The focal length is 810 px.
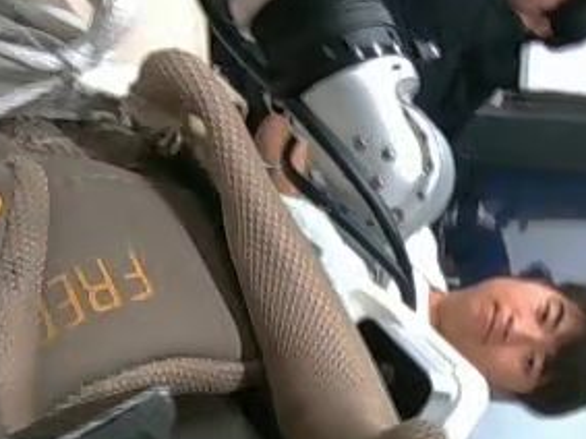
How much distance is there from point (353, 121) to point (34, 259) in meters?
0.16

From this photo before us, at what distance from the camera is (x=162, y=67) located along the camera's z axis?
14.7 cm

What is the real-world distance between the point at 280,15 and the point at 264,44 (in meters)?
0.01

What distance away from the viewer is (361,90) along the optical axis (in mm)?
278

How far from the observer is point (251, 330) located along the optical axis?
0.432 ft

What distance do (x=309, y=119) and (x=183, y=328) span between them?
0.541 ft

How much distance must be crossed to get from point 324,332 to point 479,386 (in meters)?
0.13

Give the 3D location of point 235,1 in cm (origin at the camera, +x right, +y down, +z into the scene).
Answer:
(-1.9, -7.3, 29.4)

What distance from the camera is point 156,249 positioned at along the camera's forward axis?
0.14 meters

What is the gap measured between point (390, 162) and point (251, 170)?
0.14 metres

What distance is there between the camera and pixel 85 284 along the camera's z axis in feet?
0.43

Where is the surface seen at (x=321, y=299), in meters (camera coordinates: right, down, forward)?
(0.004, 0.013, 0.130)

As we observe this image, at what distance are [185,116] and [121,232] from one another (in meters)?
0.02

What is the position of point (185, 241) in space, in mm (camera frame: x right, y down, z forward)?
(-18, 4, 139)

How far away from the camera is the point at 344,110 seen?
280 mm

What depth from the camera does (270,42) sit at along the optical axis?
0.29m

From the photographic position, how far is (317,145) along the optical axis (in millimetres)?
280

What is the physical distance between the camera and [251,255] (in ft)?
0.43
